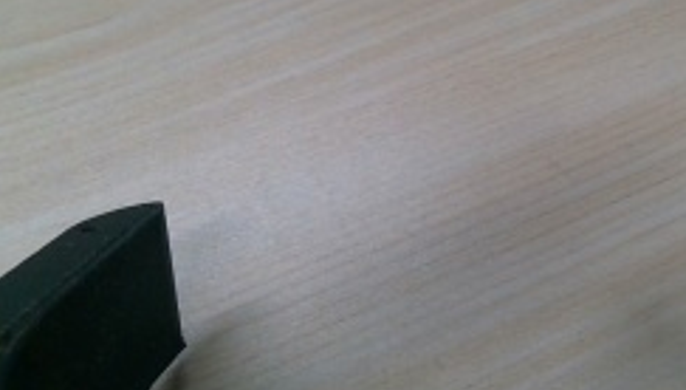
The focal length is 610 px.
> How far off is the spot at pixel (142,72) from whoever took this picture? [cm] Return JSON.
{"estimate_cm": 13}
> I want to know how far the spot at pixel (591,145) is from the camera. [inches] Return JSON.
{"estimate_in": 5}
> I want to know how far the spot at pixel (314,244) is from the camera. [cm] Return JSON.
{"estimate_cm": 11}
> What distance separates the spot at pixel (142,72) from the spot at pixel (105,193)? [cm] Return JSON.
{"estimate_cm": 3}
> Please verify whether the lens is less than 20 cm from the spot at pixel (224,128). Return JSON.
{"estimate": true}
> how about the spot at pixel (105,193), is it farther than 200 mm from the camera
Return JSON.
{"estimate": false}
